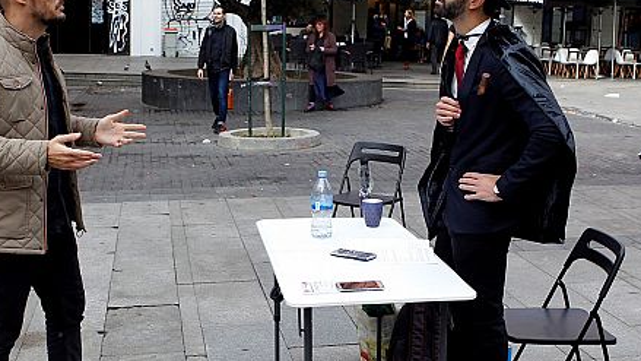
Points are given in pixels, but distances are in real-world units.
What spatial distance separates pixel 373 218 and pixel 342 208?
386 centimetres

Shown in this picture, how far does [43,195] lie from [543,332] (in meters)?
2.05

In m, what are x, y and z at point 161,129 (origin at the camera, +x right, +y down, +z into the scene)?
(-2.36, -0.76, 14.34)

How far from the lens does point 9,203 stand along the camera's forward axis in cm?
342

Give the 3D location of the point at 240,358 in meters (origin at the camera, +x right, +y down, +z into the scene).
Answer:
(-0.41, 0.90, 4.88)

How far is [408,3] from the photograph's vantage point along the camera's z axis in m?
31.3

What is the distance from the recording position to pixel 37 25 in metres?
3.50

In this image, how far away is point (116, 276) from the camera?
635cm

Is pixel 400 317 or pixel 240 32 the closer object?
pixel 400 317

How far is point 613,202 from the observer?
9.07m

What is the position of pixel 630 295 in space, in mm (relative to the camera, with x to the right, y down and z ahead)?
(1916, 715, 6059)

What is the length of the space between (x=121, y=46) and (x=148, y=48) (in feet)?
4.33

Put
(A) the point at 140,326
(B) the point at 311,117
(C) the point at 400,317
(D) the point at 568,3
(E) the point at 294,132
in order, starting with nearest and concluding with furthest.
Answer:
(C) the point at 400,317 → (A) the point at 140,326 → (E) the point at 294,132 → (B) the point at 311,117 → (D) the point at 568,3

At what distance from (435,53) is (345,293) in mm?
23324

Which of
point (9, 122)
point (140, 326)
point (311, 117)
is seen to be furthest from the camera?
point (311, 117)

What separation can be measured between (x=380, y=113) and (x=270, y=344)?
12.1 metres

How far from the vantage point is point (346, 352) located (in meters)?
4.98

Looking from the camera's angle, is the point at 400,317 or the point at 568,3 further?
the point at 568,3

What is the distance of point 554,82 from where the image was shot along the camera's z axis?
80.3 ft

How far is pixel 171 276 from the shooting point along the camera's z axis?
20.9 feet

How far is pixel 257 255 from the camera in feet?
22.9

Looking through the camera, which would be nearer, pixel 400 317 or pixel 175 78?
pixel 400 317

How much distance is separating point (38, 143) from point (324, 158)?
8.49m
